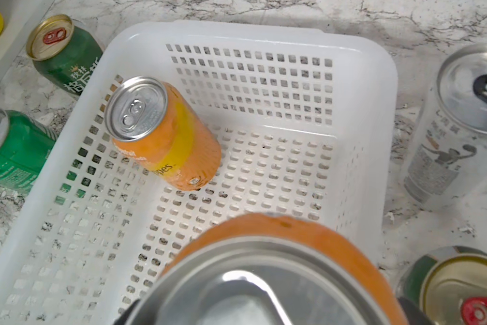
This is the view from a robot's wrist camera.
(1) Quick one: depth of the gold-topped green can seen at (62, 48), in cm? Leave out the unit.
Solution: 31.4
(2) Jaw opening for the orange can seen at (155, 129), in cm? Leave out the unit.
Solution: 5.8
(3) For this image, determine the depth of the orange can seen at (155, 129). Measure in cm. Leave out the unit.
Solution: 24.0
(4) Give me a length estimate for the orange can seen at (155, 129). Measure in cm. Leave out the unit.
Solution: 11.5
